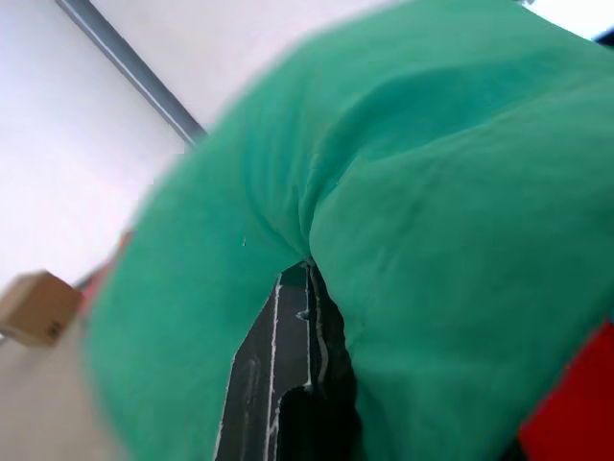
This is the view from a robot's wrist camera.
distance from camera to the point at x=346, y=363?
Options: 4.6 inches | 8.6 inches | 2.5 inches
2.5 inches
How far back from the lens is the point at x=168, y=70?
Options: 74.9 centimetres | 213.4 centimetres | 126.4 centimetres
74.9 centimetres
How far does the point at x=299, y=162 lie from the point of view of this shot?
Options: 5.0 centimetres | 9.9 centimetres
9.9 centimetres
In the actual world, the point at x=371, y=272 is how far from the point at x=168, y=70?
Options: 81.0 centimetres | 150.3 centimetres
81.0 centimetres
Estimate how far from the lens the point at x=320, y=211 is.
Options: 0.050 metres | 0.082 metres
0.082 metres
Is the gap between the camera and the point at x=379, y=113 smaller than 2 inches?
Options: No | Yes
No
